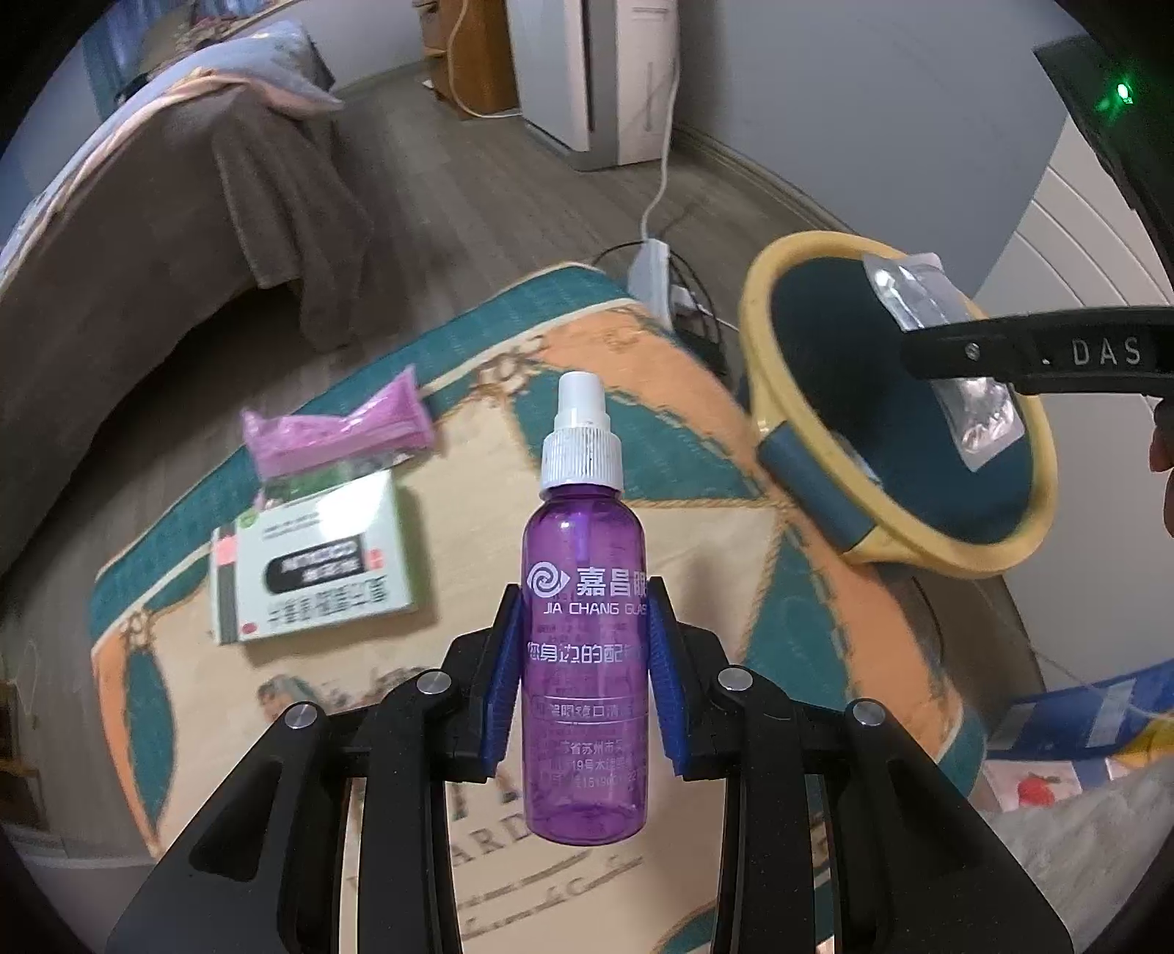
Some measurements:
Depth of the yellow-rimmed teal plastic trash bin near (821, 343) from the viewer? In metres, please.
That's 0.338 m.

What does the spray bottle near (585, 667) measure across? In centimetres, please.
Maybe 2.8 cm.

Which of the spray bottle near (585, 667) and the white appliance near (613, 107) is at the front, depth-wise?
The spray bottle, I think.

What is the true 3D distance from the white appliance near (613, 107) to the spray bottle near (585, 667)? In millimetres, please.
I'd say 1003 mm.

